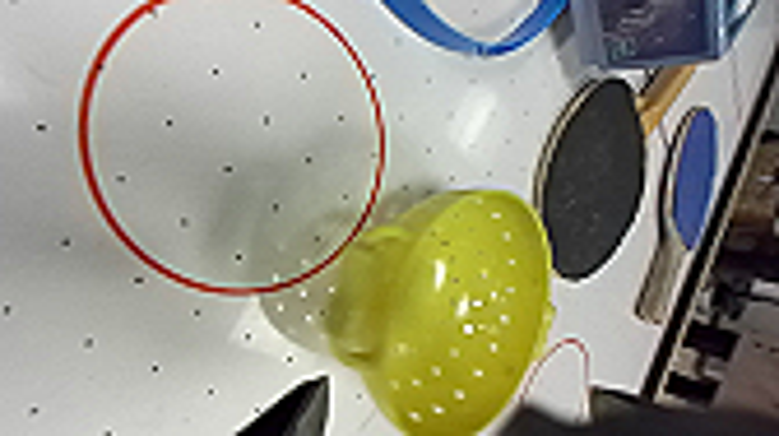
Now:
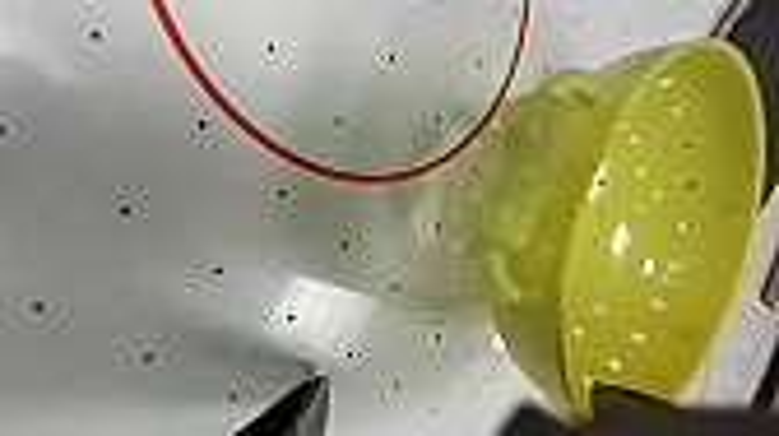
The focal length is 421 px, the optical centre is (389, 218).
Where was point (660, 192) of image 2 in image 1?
[498, 267]
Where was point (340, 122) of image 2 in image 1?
[239, 257]
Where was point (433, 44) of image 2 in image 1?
[307, 192]
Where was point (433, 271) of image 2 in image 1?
[321, 342]
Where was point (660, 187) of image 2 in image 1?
[497, 264]
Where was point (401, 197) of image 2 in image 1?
[290, 297]
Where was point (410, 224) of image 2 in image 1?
[299, 314]
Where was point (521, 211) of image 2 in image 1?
[363, 313]
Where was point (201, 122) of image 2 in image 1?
[137, 277]
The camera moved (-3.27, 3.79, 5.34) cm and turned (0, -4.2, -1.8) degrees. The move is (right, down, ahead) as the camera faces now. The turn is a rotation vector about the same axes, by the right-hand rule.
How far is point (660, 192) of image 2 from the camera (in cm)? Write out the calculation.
Same point in image 1: (498, 267)
Lens distortion: small
Corrected for the turn = (498, 267) rotated by (0, 4.2, 1.8) degrees = (530, 272)
Parallax in x = 530 − 660 = -130 px
Pixels from centre = 530 − 389 = 141 px
Depth = (focal length × move right − pixels from centre × move ahead) / parallax = (421 × (-3.27) − 141 × 5.34) / (-130) = (-1376.67 − 752.94) / (-130) = -2129.61 / (-130) = 16.4 cm
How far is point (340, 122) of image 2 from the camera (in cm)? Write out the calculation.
Same point in image 1: (239, 257)
Lens distortion: small
Corrected for the turn = (239, 257) rotated by (0, 4.2, 1.8) degrees = (272, 252)
Parallax in y = 252 − 122 = 130 px
Pixels from centre = 252 − 218 = 34 px
Depth = (focal length × move down − pixels from centre × move ahead) / parallax = (421 × 3.79 − 34 × 5.34) / 130 = (1595.59 − 181.56) / 130 = 1414.03 / 130 = 10.9 cm
